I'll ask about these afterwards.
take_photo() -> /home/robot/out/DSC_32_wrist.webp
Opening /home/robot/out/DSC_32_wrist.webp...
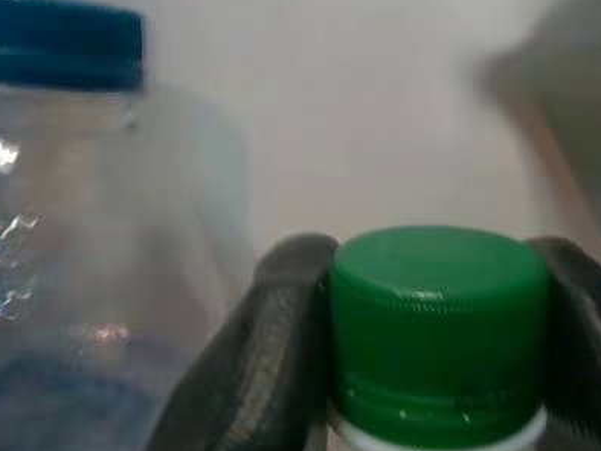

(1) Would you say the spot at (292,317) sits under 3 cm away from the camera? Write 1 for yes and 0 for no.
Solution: 0
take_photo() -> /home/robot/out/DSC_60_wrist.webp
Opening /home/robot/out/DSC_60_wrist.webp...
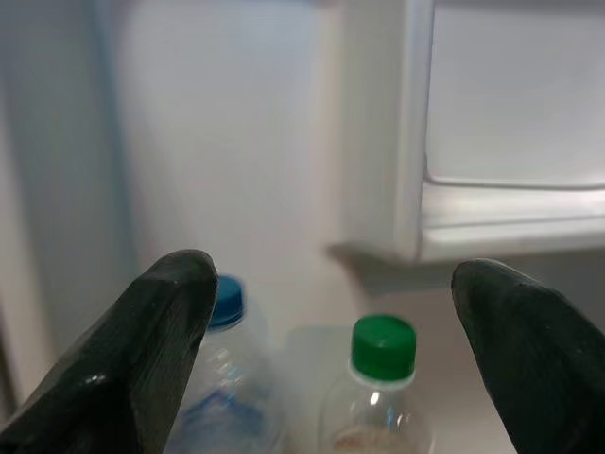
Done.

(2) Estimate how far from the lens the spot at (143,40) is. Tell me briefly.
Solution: Around 16.7 cm.
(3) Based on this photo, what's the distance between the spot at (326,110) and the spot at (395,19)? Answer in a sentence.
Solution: My estimate is 6.2 cm.
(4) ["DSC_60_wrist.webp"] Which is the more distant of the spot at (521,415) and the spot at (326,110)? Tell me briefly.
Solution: The spot at (326,110).
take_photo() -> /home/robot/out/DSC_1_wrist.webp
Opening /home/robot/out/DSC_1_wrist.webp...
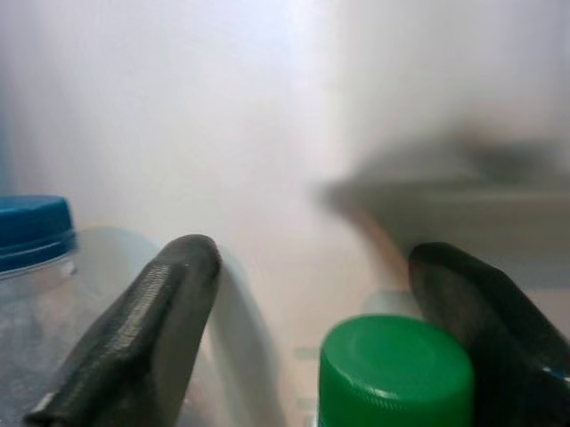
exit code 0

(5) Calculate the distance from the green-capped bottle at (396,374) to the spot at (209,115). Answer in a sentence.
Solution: I get 7.8 cm.
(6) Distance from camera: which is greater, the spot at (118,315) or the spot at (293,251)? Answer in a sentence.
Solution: The spot at (293,251) is farther.
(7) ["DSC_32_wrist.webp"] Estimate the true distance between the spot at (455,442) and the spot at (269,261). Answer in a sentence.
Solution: The distance is about 3.4 cm.
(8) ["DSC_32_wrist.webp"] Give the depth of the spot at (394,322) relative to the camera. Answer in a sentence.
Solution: The spot at (394,322) sits about 6.8 cm away.
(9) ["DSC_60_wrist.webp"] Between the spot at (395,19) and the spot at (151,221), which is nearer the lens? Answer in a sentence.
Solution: The spot at (395,19) is nearer.
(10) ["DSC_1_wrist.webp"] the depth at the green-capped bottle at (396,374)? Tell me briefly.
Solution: About 6.0 cm.
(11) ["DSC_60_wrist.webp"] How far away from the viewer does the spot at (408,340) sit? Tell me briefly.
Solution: Somewhere near 17.8 cm.
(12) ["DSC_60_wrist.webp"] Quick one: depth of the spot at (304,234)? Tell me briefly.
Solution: 20.6 cm or so.
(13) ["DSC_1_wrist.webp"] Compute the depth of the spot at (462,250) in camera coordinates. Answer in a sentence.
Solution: I'd estimate 10.0 cm.
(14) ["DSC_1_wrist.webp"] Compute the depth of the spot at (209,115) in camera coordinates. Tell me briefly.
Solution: Around 10.0 cm.
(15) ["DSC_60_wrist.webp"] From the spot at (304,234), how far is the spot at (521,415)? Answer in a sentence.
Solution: It comes to 14.4 cm.
